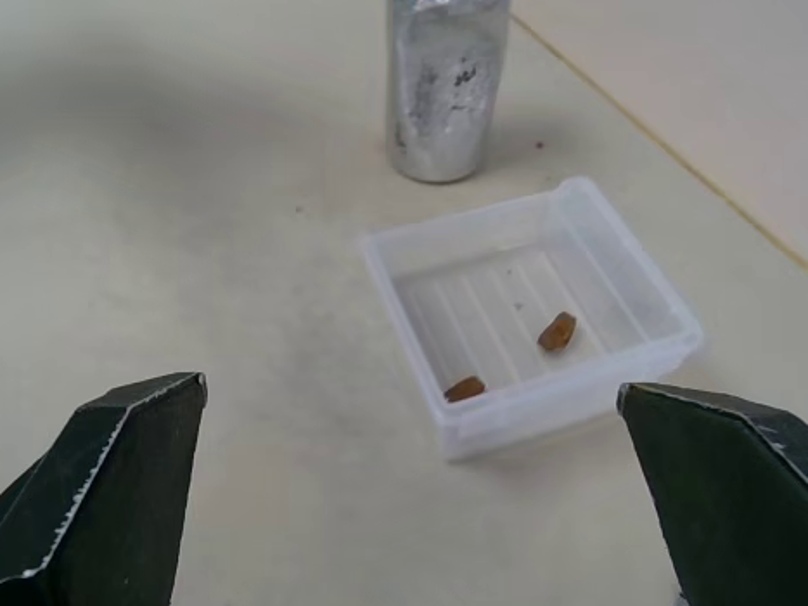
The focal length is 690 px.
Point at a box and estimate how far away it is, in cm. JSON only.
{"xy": [471, 283], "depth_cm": 30.4}
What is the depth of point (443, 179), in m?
0.34
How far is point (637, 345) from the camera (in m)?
0.27
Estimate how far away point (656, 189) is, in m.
0.34
